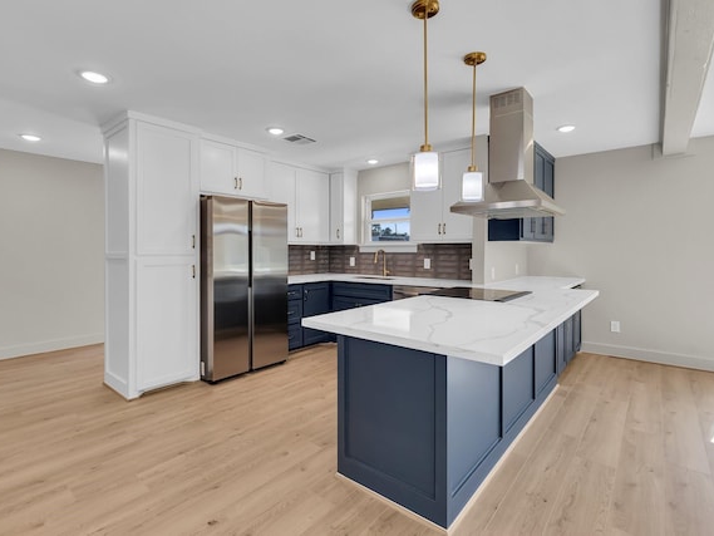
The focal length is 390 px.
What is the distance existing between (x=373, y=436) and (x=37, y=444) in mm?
2156

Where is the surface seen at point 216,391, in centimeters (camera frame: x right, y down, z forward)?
(-122, 106, 331)

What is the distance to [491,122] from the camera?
111 inches

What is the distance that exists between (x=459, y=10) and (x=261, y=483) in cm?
254

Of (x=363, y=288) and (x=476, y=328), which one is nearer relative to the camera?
(x=476, y=328)

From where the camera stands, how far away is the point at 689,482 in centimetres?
208

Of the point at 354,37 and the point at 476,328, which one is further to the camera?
the point at 354,37

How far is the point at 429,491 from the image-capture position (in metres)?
1.73

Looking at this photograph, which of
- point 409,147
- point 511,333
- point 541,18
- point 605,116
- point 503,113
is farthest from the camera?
point 409,147

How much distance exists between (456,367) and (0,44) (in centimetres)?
290

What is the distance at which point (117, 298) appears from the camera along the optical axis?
10.7 ft

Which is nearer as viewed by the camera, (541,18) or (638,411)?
(541,18)

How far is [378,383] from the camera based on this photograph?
74.0 inches

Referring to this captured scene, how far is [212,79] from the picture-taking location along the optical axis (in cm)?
252

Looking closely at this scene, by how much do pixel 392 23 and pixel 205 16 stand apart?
91 cm

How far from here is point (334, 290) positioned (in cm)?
491

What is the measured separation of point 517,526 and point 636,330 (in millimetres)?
3481

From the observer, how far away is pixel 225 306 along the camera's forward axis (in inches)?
138

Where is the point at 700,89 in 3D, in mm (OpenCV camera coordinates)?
(2085, -1083, 2416)

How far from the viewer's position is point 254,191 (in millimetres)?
4068

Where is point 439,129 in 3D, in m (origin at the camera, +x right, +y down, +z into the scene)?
(0.75, -1.27, 3.57)

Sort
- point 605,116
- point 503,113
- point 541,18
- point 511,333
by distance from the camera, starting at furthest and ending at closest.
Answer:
1. point 605,116
2. point 503,113
3. point 541,18
4. point 511,333

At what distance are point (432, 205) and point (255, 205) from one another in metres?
1.96
